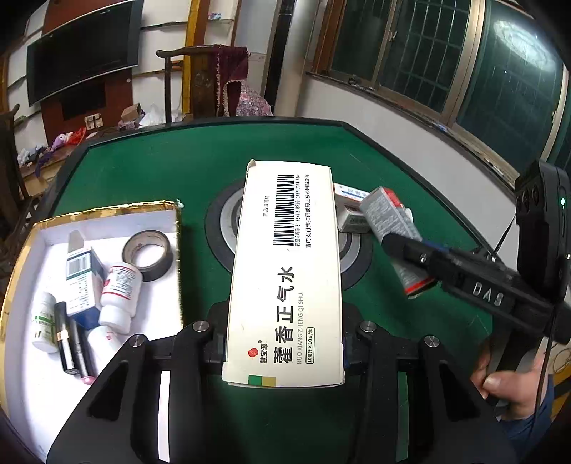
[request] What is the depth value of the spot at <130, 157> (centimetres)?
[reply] 35.6 cm.
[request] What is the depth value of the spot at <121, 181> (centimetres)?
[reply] 30.0 cm.
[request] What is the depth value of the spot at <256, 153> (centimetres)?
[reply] 42.4 cm.
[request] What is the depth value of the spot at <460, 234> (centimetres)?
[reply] 37.6 cm.
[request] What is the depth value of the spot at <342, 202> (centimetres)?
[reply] 27.6 cm.
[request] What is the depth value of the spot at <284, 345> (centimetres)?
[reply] 7.1 cm.
